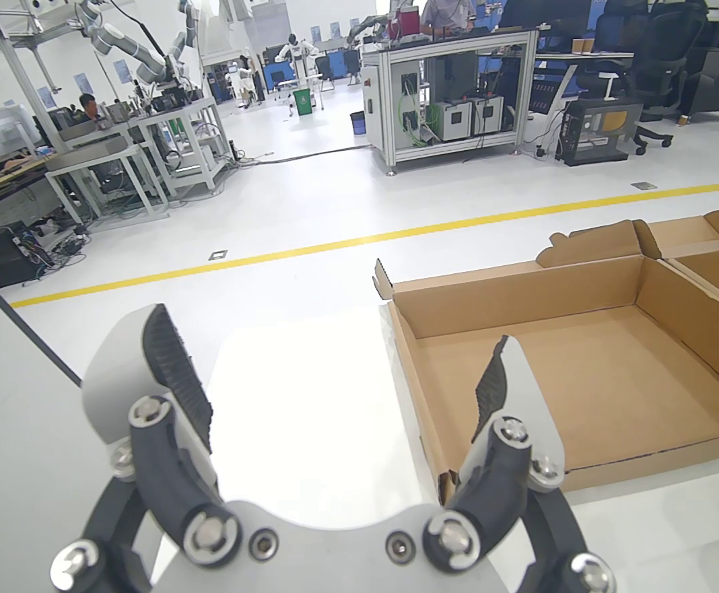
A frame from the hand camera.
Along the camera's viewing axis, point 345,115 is 5.09 m out.
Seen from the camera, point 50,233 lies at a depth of 2.99 m.
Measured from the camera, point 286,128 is 5.03 m away.
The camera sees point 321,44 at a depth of 5.51 m.
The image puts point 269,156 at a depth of 4.10 m.
